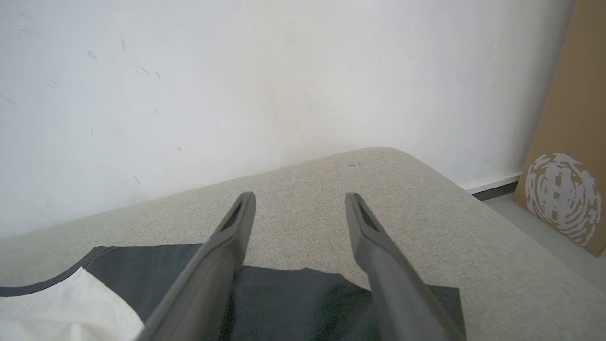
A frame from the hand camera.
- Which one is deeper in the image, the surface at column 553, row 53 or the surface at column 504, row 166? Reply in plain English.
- Looks like the surface at column 504, row 166.
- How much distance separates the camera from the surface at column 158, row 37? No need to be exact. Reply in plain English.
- It's about 0.41 meters away.
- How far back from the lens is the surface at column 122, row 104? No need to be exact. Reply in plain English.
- 0.46 meters.
